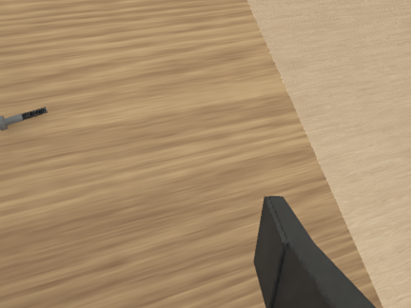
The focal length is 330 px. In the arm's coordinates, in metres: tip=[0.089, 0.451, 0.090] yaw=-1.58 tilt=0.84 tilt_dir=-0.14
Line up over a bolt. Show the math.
Bolt: pixel (17, 118)
Where the gripper would land if lowered straight down: (117, 249)
Gap right in the image ~ -0.084 m
Gap up in the image ~ 0.093 m
Image right, in the arm's axes = (cos(yaw), sin(yaw)) = (cos(-1.58), sin(-1.58)) = (-0.009, -1.000)
Image up, in the arm's axes = (-sin(yaw), cos(yaw)) = (1.000, -0.009)
Move = gap right * image right + gap up * image up = -0.084 * (-0.009, -1.000) + 0.093 * (1.000, -0.009) = (0.094, 0.083) m
New position = tip + move = (0.089, 0.451) + (0.094, 0.083) = (0.183, 0.534) m
Length of the move = sqrt(0.094**2 + 0.083**2) = 0.125 m
Lined up already (within 0.02 m)? 0.125 >= 0.02, so no
